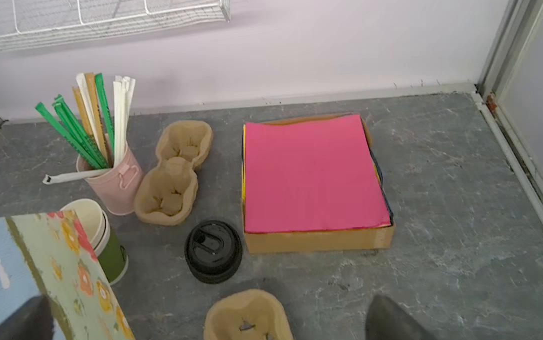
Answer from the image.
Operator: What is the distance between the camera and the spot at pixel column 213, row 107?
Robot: 77 cm
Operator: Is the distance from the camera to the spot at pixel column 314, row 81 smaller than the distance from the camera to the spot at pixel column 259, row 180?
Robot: no
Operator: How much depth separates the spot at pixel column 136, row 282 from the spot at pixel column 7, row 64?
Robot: 15 cm
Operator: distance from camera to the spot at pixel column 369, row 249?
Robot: 54 cm
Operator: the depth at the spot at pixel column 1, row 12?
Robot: 58 cm
